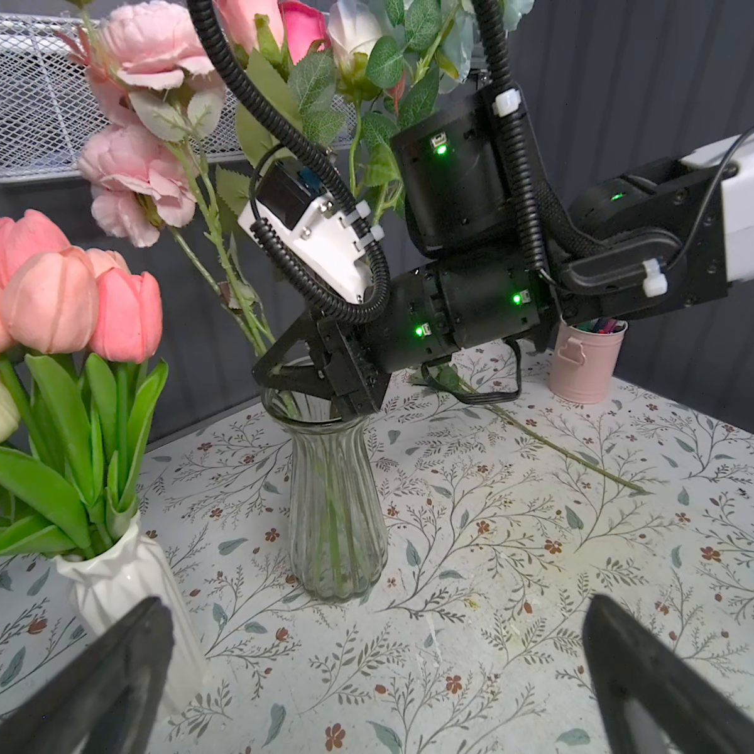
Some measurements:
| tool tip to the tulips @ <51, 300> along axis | 4.5 inches |
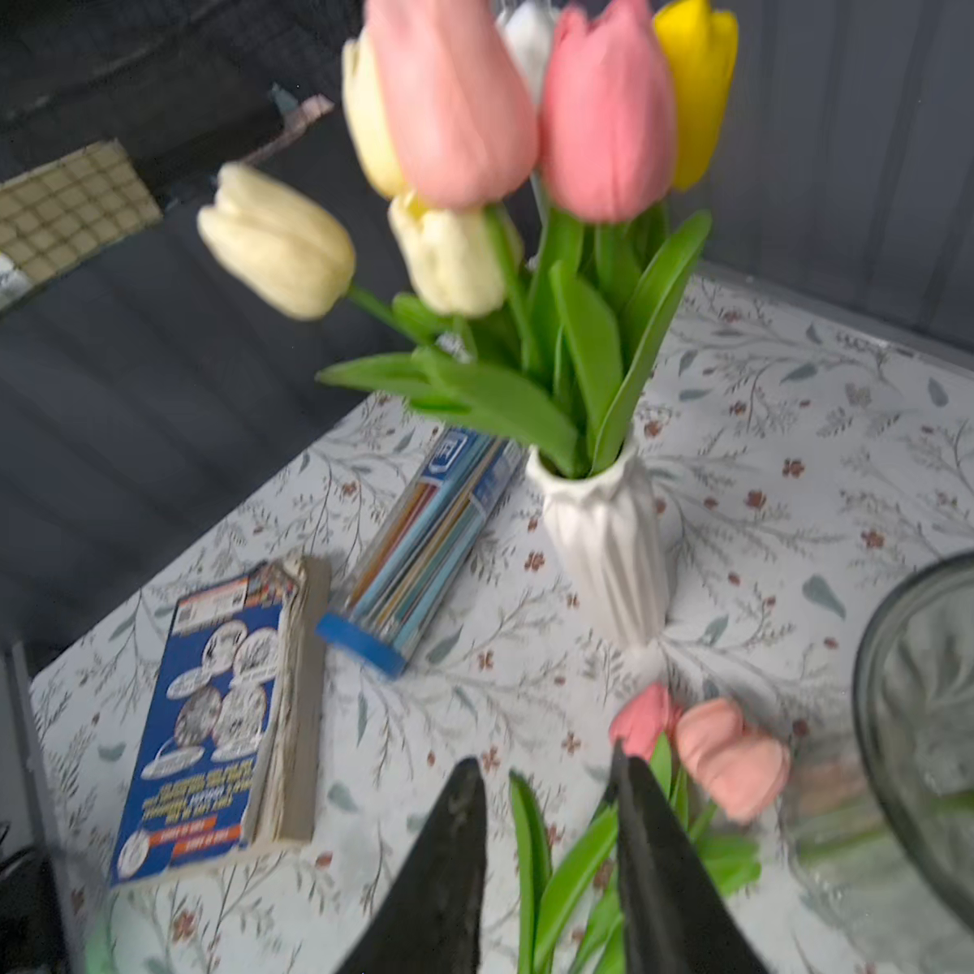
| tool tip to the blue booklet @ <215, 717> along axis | 8.3 inches |
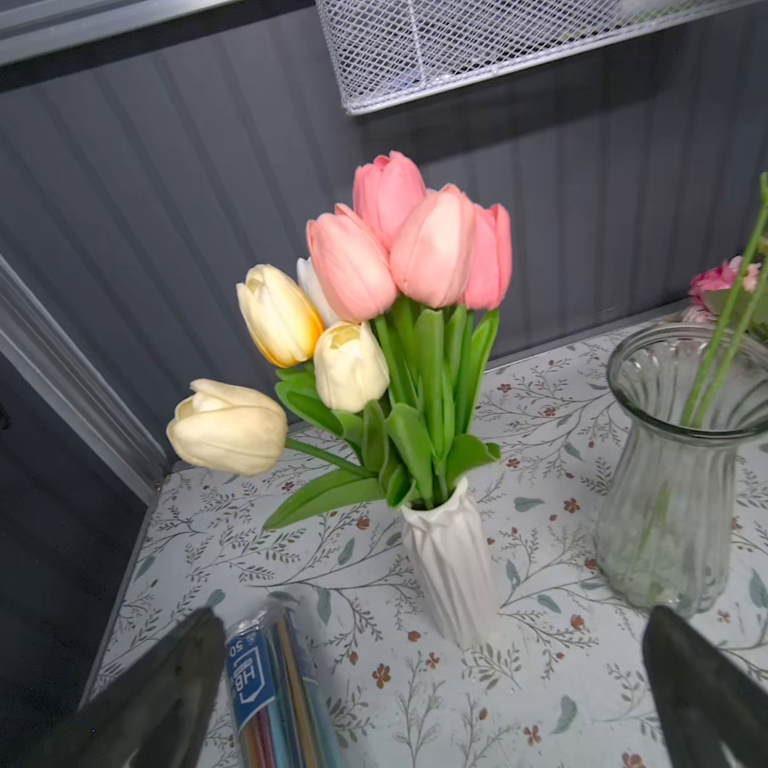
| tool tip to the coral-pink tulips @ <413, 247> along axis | 4.4 inches |
